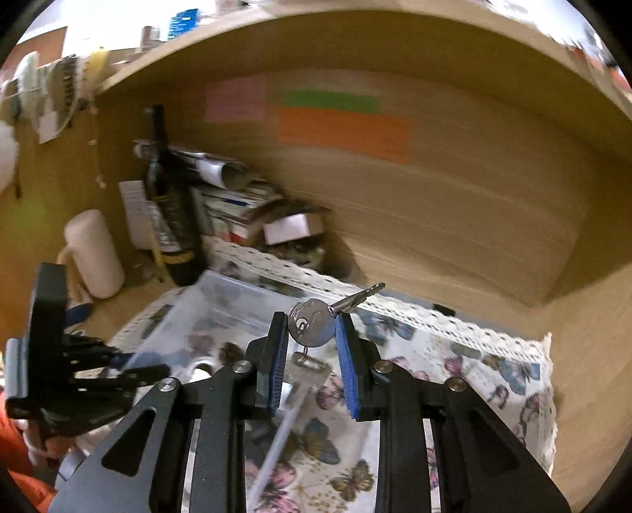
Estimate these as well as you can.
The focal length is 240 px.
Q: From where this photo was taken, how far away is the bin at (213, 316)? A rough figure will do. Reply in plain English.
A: The distance from the camera to the bin at (213, 316) is 31 cm.
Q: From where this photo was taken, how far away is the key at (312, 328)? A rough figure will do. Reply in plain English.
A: The distance from the camera to the key at (312, 328) is 12 cm.
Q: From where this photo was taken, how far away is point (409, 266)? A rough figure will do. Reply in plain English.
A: The distance from the camera to point (409, 266) is 38 cm.
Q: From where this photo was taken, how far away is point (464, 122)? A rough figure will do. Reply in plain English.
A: The distance from the camera to point (464, 122) is 23 cm.
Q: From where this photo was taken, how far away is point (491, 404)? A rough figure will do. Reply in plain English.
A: The distance from the camera to point (491, 404) is 21 cm.
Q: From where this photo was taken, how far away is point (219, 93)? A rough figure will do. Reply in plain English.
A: The distance from the camera to point (219, 93) is 36 cm.
